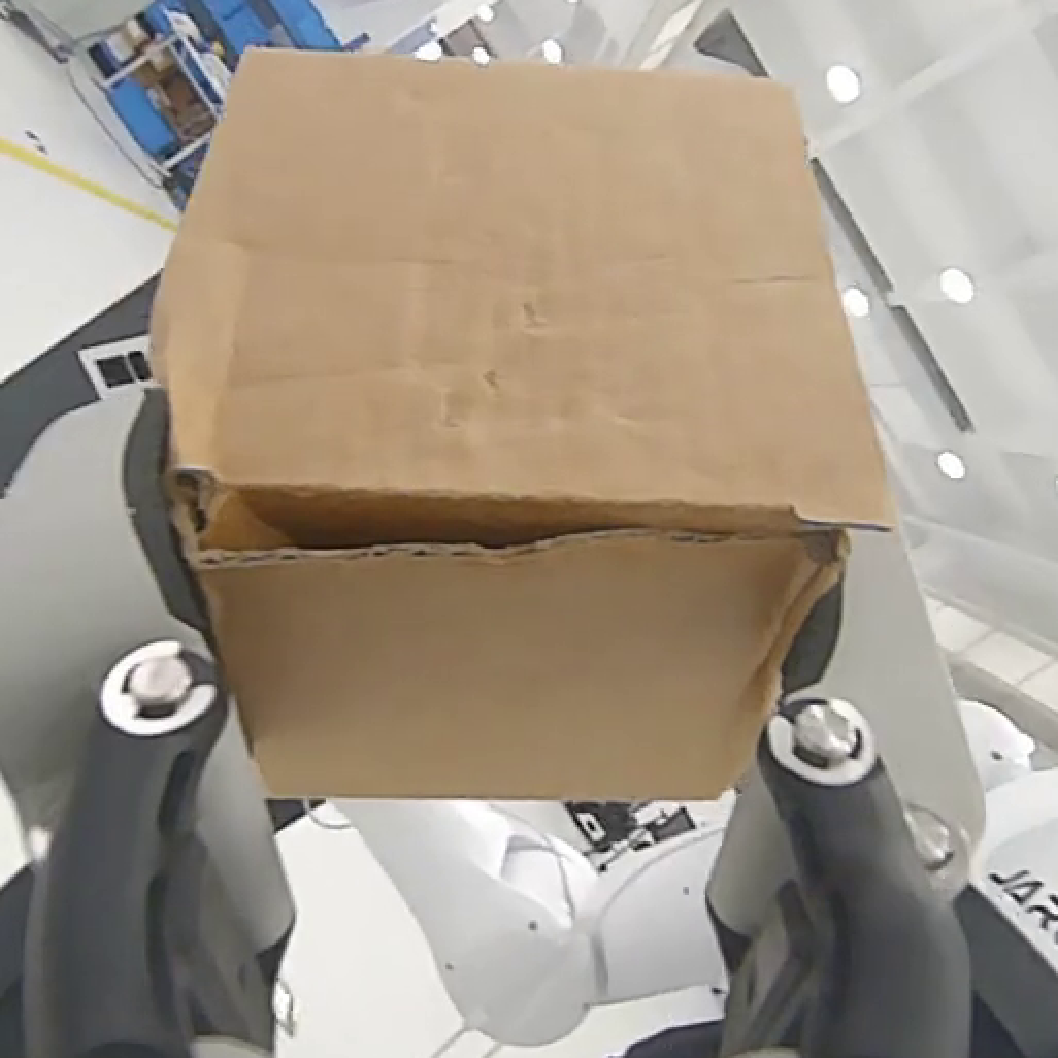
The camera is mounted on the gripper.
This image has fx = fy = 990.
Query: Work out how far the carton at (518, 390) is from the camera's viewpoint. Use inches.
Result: 4.2 inches
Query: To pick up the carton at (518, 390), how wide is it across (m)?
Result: 0.075 meters
